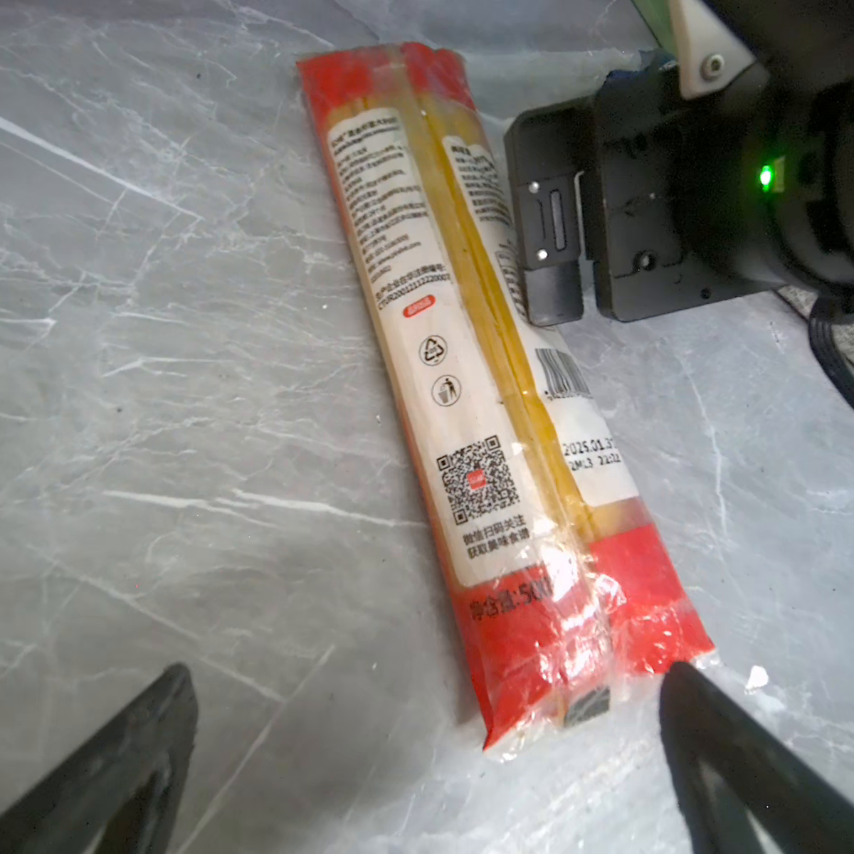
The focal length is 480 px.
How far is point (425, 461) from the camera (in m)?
0.172
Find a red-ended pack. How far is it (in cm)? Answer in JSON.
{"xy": [578, 618], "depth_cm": 14.9}
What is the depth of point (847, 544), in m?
0.226
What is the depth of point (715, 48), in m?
0.130
